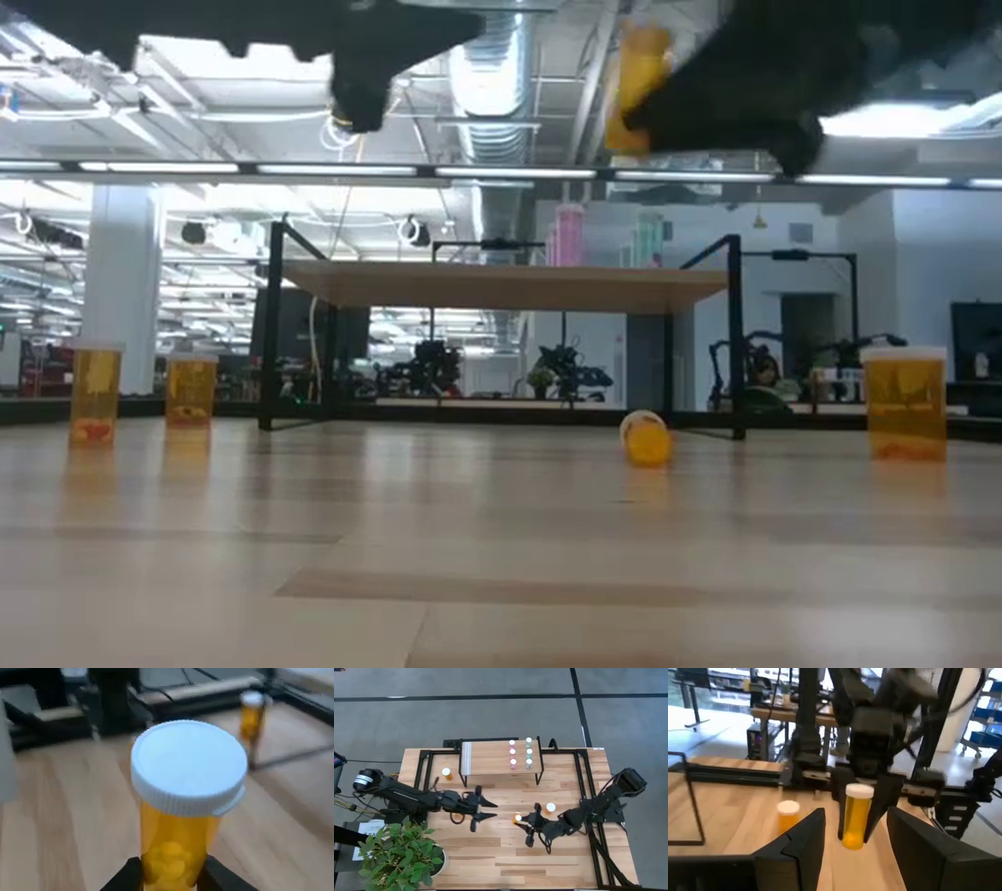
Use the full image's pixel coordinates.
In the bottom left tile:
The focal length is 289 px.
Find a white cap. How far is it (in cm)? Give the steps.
Position in the image: (187, 792)
Edges: (131, 768), (246, 768)
Size in the image = 246 − 131 = 115 px
Physical size ≈ 2.5 cm
Distance = focal length × physical size / size in the image = 289 × 2.5 / 115 = 6.3 cm
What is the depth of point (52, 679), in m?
0.871
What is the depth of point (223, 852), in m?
0.324
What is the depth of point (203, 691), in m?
0.678
